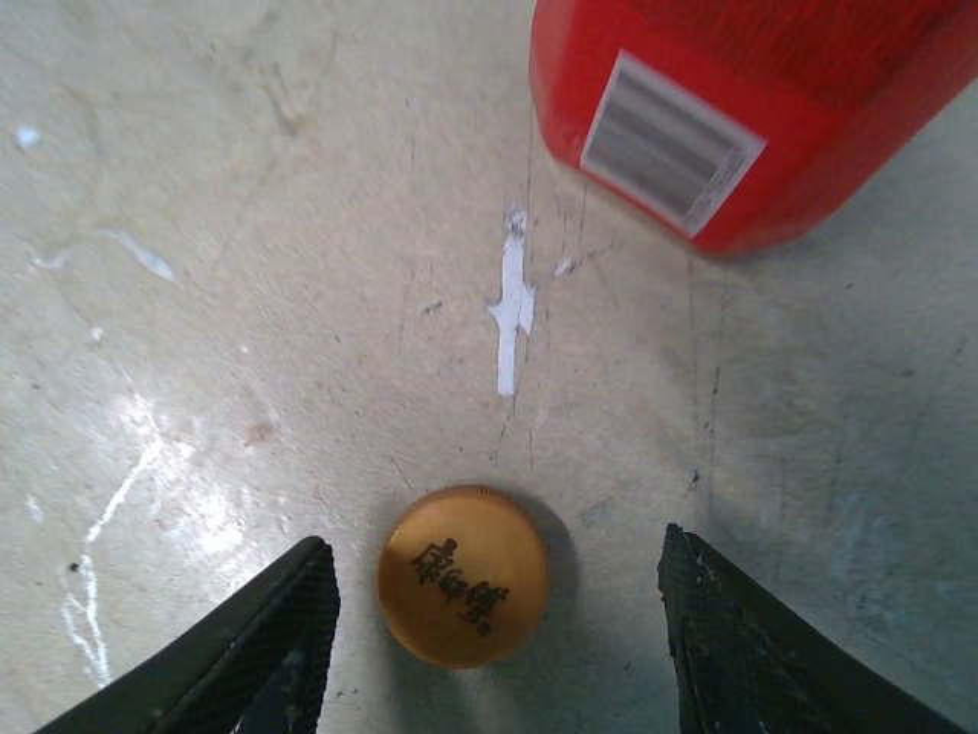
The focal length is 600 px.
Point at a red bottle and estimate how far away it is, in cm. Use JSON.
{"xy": [734, 107], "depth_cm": 7.8}
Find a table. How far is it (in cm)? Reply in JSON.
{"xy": [184, 230], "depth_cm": 12.3}
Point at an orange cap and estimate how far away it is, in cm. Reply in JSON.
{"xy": [460, 577], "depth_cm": 10.1}
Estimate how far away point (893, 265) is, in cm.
12.1
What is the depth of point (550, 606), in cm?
11.0
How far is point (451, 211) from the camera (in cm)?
12.3
